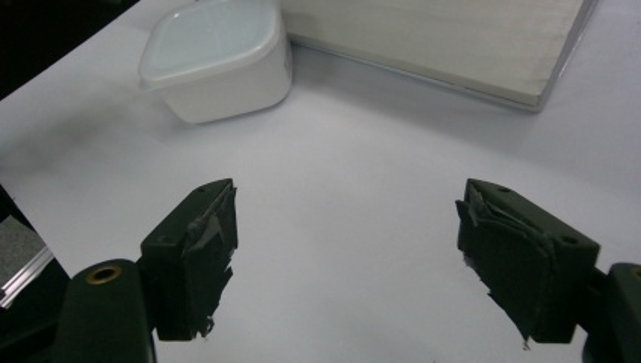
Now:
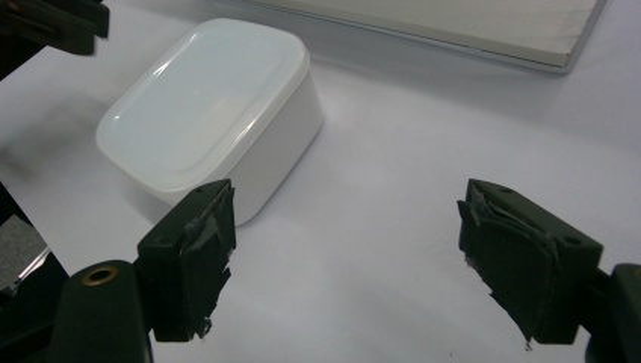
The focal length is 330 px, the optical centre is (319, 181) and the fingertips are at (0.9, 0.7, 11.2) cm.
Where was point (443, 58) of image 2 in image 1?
[431, 93]
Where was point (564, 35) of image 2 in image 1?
[535, 79]
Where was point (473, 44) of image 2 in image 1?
[458, 82]
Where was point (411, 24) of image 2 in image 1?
[403, 62]
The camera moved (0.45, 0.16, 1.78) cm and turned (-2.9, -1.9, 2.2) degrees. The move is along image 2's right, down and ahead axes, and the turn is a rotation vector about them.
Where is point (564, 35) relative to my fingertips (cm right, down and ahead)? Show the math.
In image 1: (535, 79)
Lens distortion: small
Corrected for the turn = (535, 79) rotated by (2.9, 1.9, -2.2) degrees = (551, 49)
Parallax in y = 49 − 35 = 14 px
Pixels from centre = 49 − 181 = -132 px
Depth = (focal length × move down − pixels from centre × move ahead) / parallax = (330 × 0.16 − (-132) × 1.78) / 14 = (52.8 − (-234.96)) / 14 = 287.76 / 14 = 20.6 cm
Right of the camera ≈ 15.5 cm
Down from the camera ≈ -9.2 cm
From the fingertips = (right, down, depth) − fingertips = (15.5, -9.2, 20.6) − (0.9, 0.7, 11.2) = (14.6, -9.9, 9.4) cm
Between the fingers? no
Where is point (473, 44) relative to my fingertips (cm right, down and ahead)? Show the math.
In image 1: (458, 82)
Lens distortion: small
Corrected for the turn = (458, 82) rotated by (2.9, 1.9, -2.2) degrees = (469, 56)
Parallax in y = 56 − 44 = 12 px
Pixels from centre = 56 − 181 = -125 px
Depth = (focal length × move down − pixels from centre × move ahead) / parallax = (330 × 0.16 − (-125) × 1.78) / 12 = (52.8 − (-222.5)) / 12 = 275.3 / 12 = 22.9 cm
Right of the camera = (x − centre x) × depth / focal length = (473 − 319) × 22.9 / 330 = 10.7 cm
Down from the camera = (y − centre y) × depth / focal length = (44 − 181) × 22.9 / 330 = -9.5 cm
From the fingertips = (right, down, depth) − fingertips = (10.7, -9.5, 22.9) − (0.9, 0.7, 11.2) = (9.8, -10.2, 11.7) cm
Between the fingers? no
